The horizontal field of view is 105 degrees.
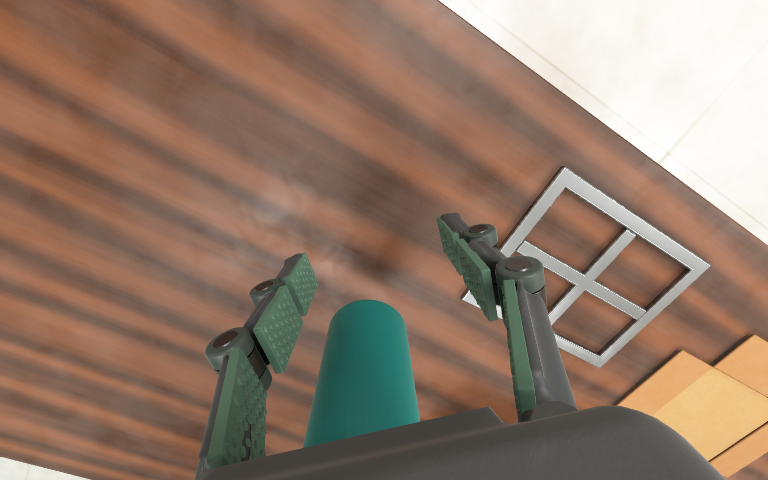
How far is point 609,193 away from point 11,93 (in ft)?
1.475

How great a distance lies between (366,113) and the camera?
21.7 centimetres

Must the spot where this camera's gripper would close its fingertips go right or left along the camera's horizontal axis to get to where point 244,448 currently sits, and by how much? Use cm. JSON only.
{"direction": "left", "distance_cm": 3.2}

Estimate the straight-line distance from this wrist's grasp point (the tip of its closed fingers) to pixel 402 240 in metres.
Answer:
0.090

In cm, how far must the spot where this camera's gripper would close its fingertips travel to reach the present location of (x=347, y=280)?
10.7

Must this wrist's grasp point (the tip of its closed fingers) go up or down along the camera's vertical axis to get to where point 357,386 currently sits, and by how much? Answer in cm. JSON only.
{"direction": "down", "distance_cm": 5.4}

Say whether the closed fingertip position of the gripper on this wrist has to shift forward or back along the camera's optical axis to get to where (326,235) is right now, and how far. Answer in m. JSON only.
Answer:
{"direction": "forward", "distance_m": 0.083}

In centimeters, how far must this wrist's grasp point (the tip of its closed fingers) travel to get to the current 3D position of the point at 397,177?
9.3

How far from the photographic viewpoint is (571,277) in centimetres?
26.9

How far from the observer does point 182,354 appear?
297 millimetres

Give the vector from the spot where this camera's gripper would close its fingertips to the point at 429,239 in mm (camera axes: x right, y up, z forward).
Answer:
(44, 14, 87)

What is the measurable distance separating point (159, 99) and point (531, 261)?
25.8 cm

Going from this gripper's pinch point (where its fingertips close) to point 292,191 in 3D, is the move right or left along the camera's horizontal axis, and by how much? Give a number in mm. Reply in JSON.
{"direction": "left", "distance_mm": 68}

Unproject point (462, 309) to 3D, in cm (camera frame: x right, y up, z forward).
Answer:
(7.5, -6.7, 28.6)

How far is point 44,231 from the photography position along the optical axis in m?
0.244

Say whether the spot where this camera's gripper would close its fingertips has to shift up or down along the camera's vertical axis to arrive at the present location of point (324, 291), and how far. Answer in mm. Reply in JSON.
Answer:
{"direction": "down", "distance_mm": 33}

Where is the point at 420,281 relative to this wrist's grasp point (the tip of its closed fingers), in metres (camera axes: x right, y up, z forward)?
(0.038, -0.024, 0.103)

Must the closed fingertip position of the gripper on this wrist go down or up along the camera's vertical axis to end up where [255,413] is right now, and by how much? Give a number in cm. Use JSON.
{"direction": "down", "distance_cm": 4.2}

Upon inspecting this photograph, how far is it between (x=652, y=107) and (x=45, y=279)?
1.371 metres

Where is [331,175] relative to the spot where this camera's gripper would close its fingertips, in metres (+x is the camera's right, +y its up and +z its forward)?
(-0.036, 0.065, 0.064)
